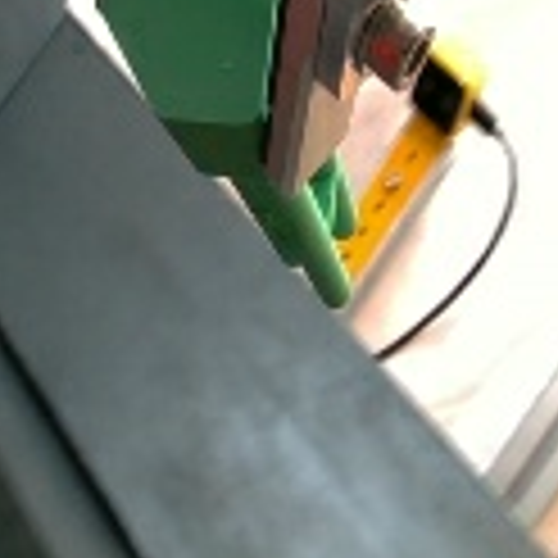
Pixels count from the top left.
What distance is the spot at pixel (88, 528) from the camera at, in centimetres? About 39.2 centimetres from the camera.
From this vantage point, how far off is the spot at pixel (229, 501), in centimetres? 42.9 centimetres from the camera.
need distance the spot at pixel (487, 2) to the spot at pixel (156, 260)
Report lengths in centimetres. That's roughly 34.0 centimetres.
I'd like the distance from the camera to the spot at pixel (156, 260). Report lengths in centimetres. It's about 50.9 centimetres away.
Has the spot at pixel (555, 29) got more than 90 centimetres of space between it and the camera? no
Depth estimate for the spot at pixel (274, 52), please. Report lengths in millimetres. That's 129 millimetres.
